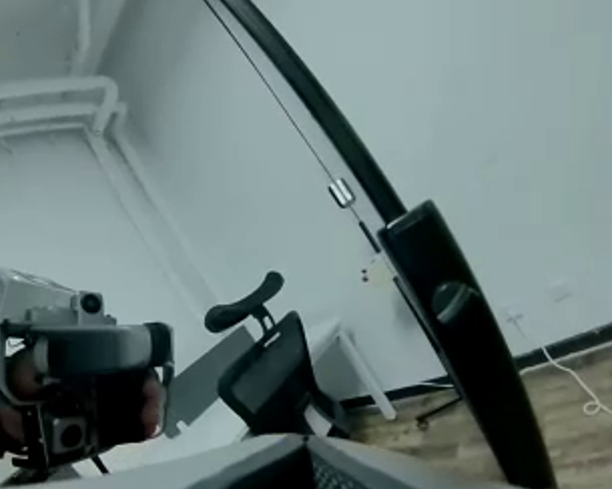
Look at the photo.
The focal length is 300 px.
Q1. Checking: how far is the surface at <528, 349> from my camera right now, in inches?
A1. 48.0 in

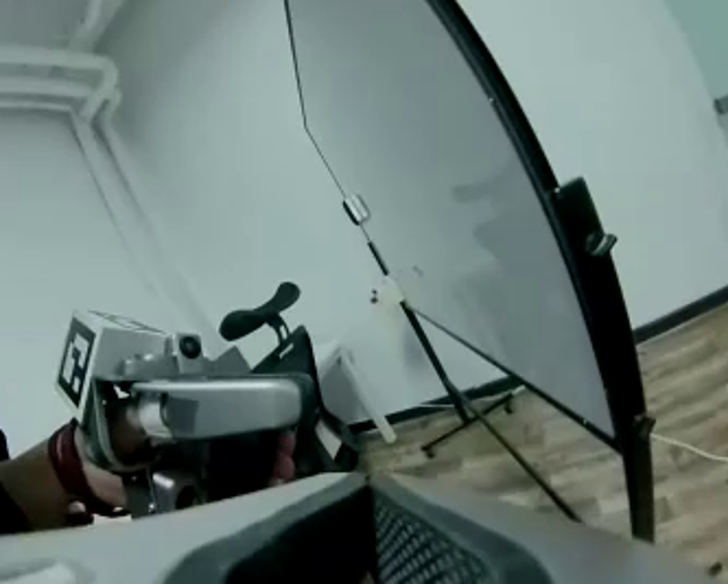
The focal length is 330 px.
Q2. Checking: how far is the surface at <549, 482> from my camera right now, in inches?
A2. 46.3 in

